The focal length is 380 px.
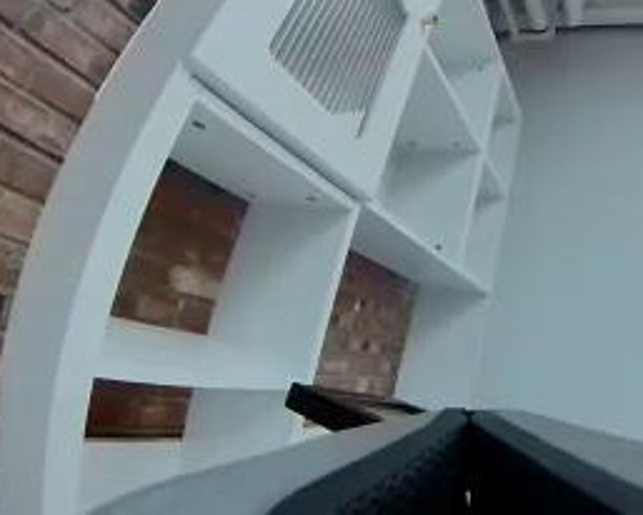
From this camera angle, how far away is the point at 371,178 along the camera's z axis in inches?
20.39

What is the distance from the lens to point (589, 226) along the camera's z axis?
3.728ft

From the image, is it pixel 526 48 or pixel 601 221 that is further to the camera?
pixel 526 48

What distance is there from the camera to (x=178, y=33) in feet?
1.180

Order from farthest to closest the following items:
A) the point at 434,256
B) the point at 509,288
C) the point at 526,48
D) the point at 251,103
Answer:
the point at 526,48, the point at 509,288, the point at 434,256, the point at 251,103

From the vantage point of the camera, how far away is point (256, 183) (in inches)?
21.58

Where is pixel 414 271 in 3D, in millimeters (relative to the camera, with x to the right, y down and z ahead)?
(238, 38, 977)

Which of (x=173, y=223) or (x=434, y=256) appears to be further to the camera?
(x=434, y=256)

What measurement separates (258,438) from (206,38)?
47.9 cm

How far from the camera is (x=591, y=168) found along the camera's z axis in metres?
1.174

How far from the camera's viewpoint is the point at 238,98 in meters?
0.358

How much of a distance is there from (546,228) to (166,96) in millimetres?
1339

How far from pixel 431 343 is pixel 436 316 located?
8.8 centimetres

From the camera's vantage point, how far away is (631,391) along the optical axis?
0.924 m

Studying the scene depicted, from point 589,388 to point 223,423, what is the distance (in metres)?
1.129

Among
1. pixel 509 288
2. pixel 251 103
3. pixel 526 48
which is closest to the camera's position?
pixel 251 103

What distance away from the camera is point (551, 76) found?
1376 millimetres

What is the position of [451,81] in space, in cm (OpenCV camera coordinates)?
(34.9, -51.7, 98.0)

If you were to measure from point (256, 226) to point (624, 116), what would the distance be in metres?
1.489

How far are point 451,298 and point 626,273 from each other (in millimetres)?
653

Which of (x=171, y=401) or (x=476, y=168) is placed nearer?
(x=171, y=401)

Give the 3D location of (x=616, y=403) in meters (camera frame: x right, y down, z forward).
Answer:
(0.924, 0.522, 0.946)

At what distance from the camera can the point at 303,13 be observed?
1.304 feet
